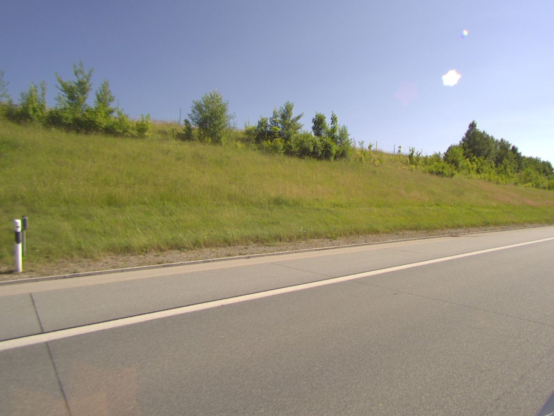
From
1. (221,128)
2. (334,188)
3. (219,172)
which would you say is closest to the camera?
(219,172)

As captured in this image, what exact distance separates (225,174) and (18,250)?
10.6 m

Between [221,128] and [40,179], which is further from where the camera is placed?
[221,128]

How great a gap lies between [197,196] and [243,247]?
12.5ft

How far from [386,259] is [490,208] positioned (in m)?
26.2

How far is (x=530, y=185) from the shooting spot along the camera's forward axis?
2265 inches

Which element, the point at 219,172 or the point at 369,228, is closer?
the point at 369,228

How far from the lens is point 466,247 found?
12.0 m

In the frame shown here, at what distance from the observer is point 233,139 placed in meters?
25.0

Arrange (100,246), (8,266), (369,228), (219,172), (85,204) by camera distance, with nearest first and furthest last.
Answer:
(8,266) → (100,246) → (85,204) → (369,228) → (219,172)

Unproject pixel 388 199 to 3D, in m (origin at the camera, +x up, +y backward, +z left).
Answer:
(0.54, -22.17, -7.19)

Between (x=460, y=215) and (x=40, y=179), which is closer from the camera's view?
(x=40, y=179)

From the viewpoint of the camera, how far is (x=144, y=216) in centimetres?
1178

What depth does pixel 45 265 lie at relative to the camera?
8348 mm

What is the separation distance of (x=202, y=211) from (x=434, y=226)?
1354 centimetres

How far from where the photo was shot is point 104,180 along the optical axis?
42.5 feet

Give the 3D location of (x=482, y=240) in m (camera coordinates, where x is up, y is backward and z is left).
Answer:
(-1.33, -14.35, -8.65)

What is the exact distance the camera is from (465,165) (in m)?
47.3

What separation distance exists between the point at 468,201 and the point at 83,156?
93.0 ft

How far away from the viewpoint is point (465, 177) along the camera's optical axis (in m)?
43.3

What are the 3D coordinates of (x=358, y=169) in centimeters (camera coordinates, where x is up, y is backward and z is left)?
(288, -2734, -646)

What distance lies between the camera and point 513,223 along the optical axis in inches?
1050

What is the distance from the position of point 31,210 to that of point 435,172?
124 ft
